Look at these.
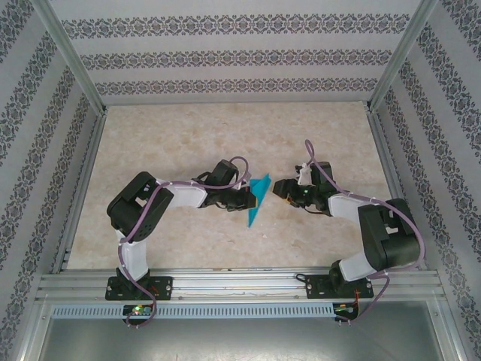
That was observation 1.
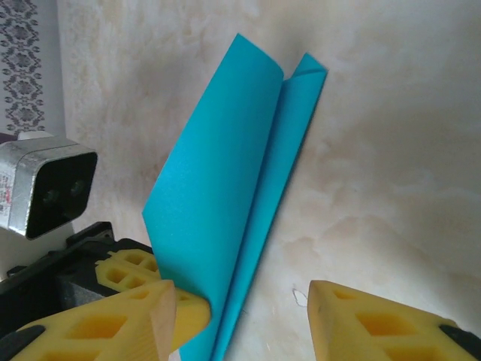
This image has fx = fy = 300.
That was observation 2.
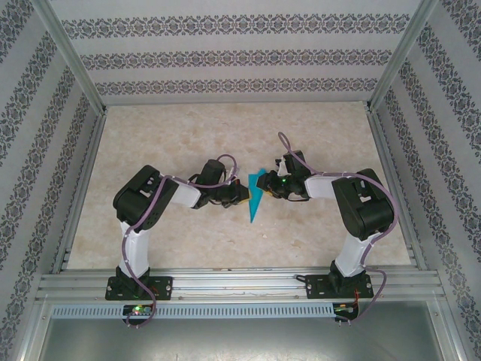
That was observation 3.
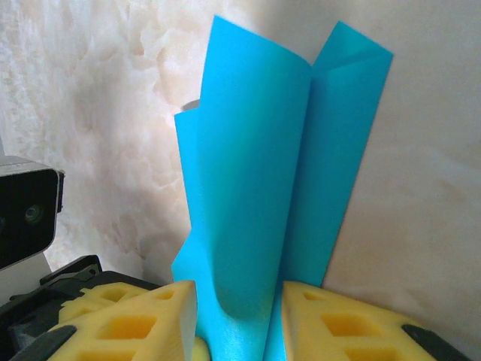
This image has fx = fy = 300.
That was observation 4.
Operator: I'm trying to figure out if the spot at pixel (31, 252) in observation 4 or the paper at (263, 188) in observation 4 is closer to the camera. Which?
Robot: the paper at (263, 188) in observation 4
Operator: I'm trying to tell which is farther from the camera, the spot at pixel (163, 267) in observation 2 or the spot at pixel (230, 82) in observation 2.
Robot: the spot at pixel (163, 267) in observation 2
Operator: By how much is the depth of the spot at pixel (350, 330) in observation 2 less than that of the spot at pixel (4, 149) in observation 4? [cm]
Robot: 47.5 cm
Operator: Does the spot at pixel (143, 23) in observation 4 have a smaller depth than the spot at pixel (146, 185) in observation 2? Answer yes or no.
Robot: yes
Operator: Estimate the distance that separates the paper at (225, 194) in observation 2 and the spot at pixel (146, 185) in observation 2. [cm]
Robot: roughly 17.5 cm
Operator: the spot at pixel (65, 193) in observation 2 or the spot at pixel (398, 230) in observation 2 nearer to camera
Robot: the spot at pixel (398, 230) in observation 2
